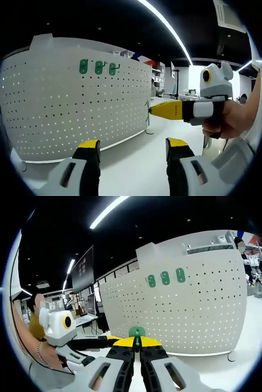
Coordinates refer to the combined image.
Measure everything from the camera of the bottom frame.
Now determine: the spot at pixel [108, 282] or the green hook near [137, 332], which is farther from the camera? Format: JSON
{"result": "spot at pixel [108, 282]"}
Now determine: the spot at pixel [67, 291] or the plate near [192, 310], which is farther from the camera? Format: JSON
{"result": "spot at pixel [67, 291]"}
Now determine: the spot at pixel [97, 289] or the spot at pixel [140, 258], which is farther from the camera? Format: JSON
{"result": "spot at pixel [97, 289]"}
